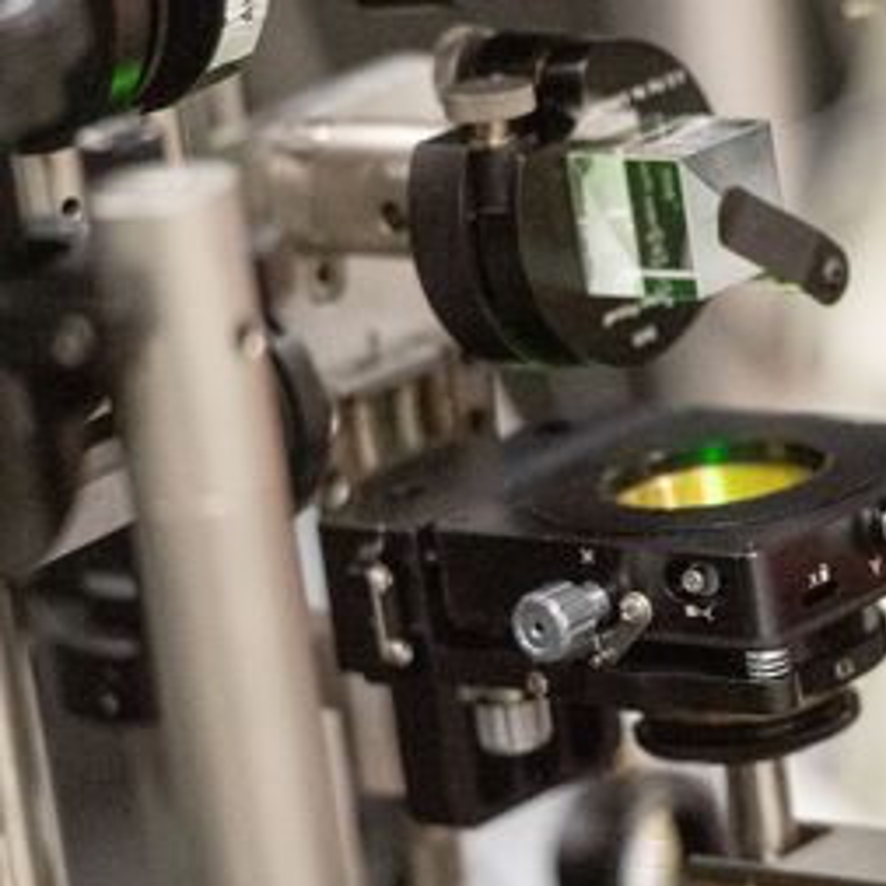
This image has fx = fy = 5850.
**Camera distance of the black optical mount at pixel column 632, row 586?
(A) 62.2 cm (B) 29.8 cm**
A

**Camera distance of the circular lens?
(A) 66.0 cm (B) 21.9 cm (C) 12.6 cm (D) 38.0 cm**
A

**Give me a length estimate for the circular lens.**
2.4 cm

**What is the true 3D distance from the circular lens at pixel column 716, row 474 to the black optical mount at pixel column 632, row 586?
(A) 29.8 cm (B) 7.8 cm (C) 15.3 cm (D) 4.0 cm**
D

